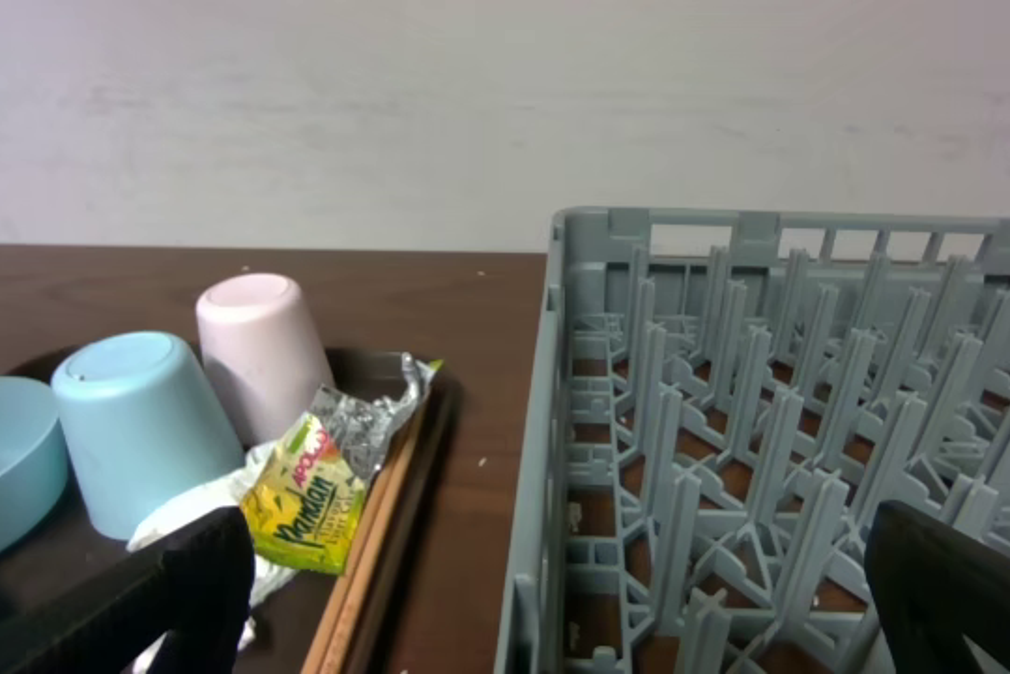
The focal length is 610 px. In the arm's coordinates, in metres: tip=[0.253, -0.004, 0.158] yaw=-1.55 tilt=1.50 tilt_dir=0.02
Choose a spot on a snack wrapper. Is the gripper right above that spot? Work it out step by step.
Snack wrapper: pixel (305, 498)
Going straight down, the gripper lands: below the image
Gap right in the image ≈ -0.127 m
Gap up in the image ≈ 0.155 m
Image right, in the arm's axes = (cos(yaw), sin(yaw)) = (cos(-1.55), sin(-1.55)) = (0.021, -1.000)
Image up, in the arm's axes = (-sin(yaw), cos(yaw)) = (1.000, 0.021)
Move = gap right × image right + gap up × image up = -0.127 × (0.021, -1.000) + 0.155 × (1.000, 0.021) = (0.152, 0.130) m
Target = tip + move = (0.253, -0.004) + (0.152, 0.130) = (0.405, 0.126) m
Distance to move = √(0.152² + 0.130²) = 0.200 m
Lined up (within 0.02 m)? 0.200 ≥ 0.02, so no
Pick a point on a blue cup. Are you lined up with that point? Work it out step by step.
Blue cup: pixel (150, 439)
Going straight down, the gripper lands: below the image
Gap right in the image ≈ -0.193 m
Gap up in the image ≈ 0.155 m
Image right, in the arm's axes = (cos(yaw), sin(yaw)) = (cos(-1.55), sin(-1.55)) = (0.021, -1.000)
Image up, in the arm's axes = (-sin(yaw), cos(yaw)) = (1.000, 0.021)
Move = gap right × image right + gap up × image up = -0.193 × (0.021, -1.000) + 0.155 × (1.000, 0.021) = (0.151, 0.196) m
Target = tip + move = (0.253, -0.004) + (0.151, 0.196) = (0.404, 0.192) m
Distance to move = √(0.151² + 0.196²) = 0.247 m
Lined up (within 0.02 m)? 0.247 ≥ 0.02, so no
